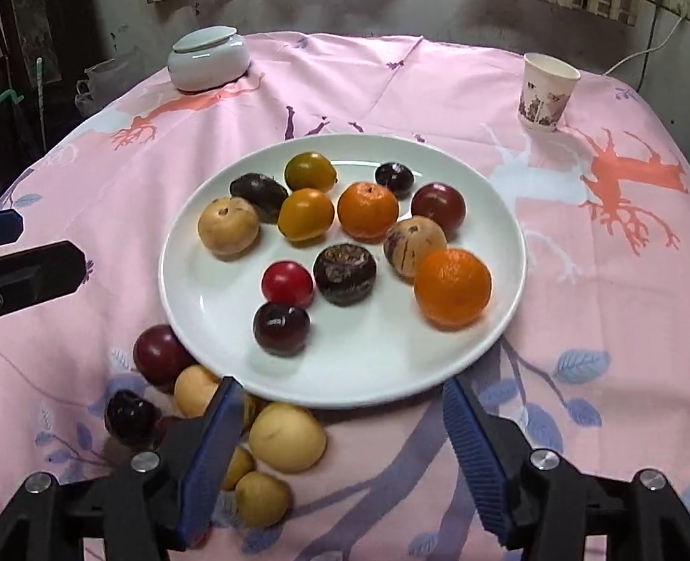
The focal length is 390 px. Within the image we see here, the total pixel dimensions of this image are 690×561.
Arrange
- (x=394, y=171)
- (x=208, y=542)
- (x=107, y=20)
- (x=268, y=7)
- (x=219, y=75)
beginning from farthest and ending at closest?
(x=107, y=20)
(x=268, y=7)
(x=219, y=75)
(x=394, y=171)
(x=208, y=542)

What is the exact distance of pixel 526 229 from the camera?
0.30m

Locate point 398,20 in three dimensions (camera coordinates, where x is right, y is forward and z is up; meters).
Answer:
(0.160, 0.986, 0.780)

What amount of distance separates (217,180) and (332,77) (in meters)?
0.31

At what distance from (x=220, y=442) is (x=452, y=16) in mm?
1212

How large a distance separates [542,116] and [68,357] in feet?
1.77

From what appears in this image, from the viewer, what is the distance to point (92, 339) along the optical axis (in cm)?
25.4

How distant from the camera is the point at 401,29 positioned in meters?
1.01

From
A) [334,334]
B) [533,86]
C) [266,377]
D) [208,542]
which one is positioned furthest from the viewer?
[533,86]

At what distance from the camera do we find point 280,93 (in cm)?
48.9

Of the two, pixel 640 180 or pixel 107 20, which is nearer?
pixel 640 180

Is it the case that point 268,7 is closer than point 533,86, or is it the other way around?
point 533,86

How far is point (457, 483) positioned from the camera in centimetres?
18.3

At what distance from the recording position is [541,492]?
2.59 inches

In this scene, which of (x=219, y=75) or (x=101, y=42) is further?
(x=101, y=42)

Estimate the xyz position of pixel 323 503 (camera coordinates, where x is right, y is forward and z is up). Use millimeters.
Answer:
(-11, 182, -117)

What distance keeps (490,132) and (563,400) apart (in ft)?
1.05

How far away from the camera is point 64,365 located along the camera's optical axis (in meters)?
0.24

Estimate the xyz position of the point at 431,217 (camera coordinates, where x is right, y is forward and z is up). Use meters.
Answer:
(0.062, 0.276, 0.046)

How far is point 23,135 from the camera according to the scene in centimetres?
134.8

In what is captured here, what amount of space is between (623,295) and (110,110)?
71.9 centimetres

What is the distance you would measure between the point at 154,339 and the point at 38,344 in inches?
5.79

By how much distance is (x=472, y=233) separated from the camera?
0.29 metres
